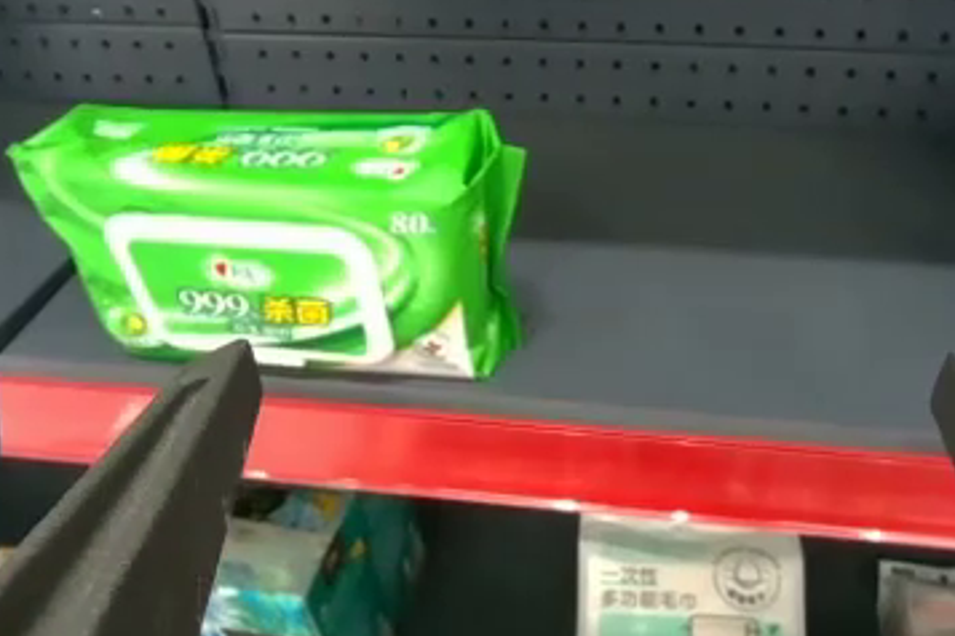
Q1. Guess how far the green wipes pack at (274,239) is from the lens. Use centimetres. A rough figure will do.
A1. 35 centimetres.

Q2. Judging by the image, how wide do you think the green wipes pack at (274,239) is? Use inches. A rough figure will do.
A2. 4 inches.

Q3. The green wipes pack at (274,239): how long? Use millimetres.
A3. 193 millimetres.

